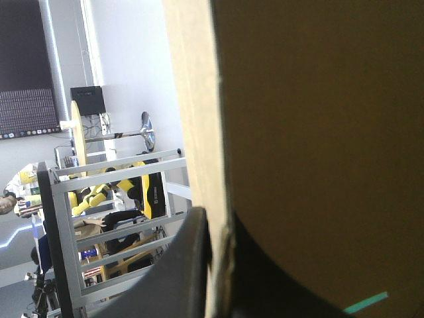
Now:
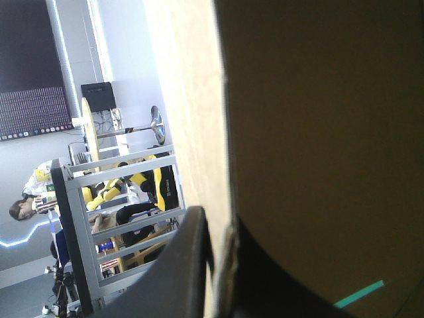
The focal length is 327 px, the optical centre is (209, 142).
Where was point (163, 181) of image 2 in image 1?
[151, 189]
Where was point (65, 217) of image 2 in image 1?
[50, 222]
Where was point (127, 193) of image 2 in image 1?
[113, 199]
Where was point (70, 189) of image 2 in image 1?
[56, 193]
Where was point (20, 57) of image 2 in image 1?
[10, 57]
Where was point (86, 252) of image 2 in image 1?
[69, 259]
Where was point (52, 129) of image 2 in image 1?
[39, 131]
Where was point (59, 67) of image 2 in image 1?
[49, 69]
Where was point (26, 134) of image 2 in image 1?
[11, 135]
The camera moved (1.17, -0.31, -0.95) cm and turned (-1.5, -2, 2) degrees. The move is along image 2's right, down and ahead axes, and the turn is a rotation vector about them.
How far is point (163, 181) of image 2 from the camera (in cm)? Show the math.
Match in image 1: (151, 189)
Lens distortion: small
Without the rotation = (151, 189) rotated by (1.5, 2, -2) degrees = (164, 182)
Shift in x = 164 - 163 = 1 px, too small to triangulate
Depth ≈ 287.5 cm
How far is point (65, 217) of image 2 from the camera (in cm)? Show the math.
Match in image 1: (50, 222)
Lens distortion: small
Without the rotation = (50, 222) rotated by (1.5, 2, -2) degrees = (67, 217)
Shift in x = 67 - 65 = 2 px, too small to triangulate
Depth ≈ 126.1 cm
